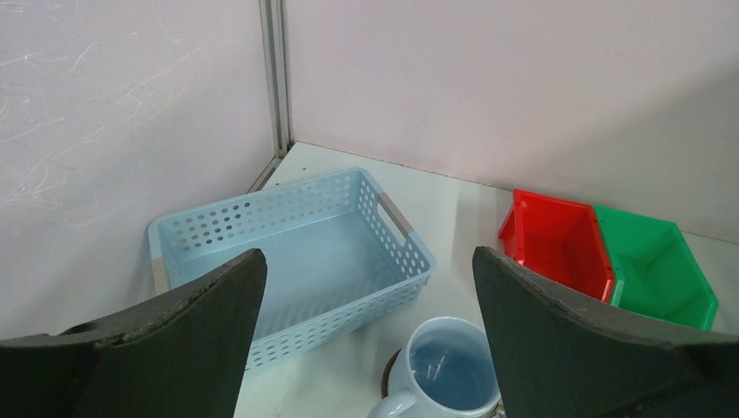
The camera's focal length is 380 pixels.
from the fingertips, is the light blue mug near <442, 383> under 60 centimeters away Answer: yes
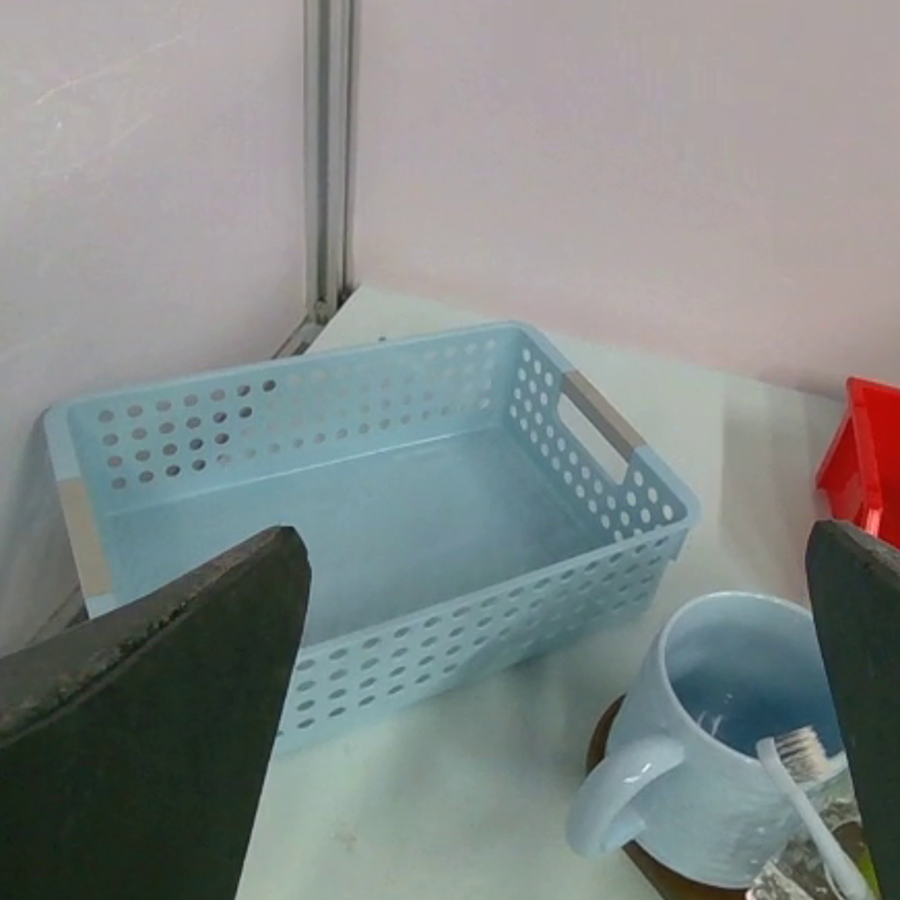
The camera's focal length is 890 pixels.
from the fingertips, is the light blue ceramic mug near <682, 797> under 10 centimeters away Answer: no
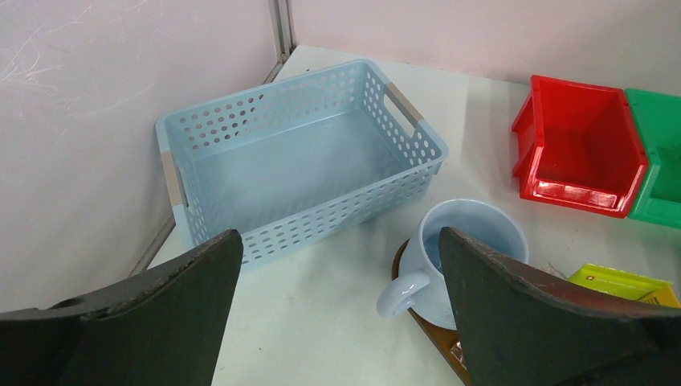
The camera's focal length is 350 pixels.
from the fingertips, is the light blue mug near <417, 291> under 30 centimeters away Answer: yes
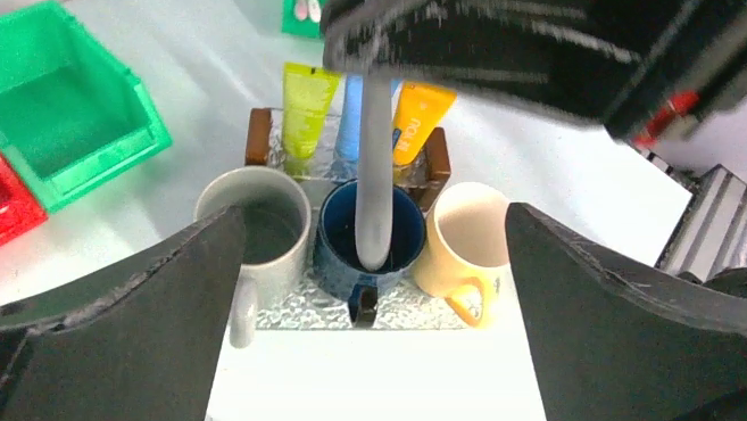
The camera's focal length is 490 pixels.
from the fingertips, is the lime green tube near <309, 82> under 46 centimeters away Answer: yes
